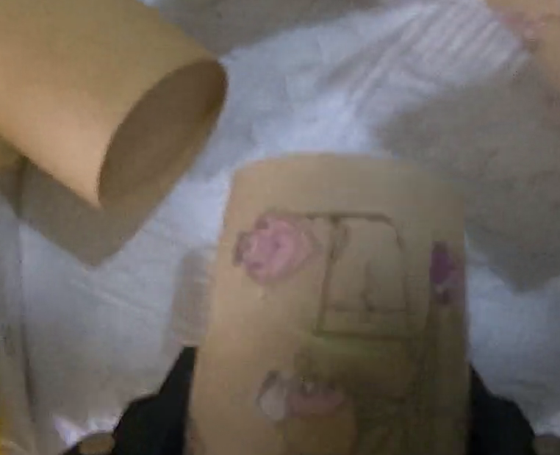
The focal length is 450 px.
Q1. i need the depth for the sticker-covered cup at (331, 381)
In cm, please. Roughly is fine. Not visible? Then just say "can't see it".
A1. 7

Q2. Work out how far the point at (558, 182) is from the camera's viewpoint. In cm, please. Roughly is fine.
A2. 11

Q3. Is it the point at (298, 0) or the point at (37, 370) that's closer to the camera?
A3. point at (298, 0)

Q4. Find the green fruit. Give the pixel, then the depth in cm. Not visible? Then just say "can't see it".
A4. can't see it

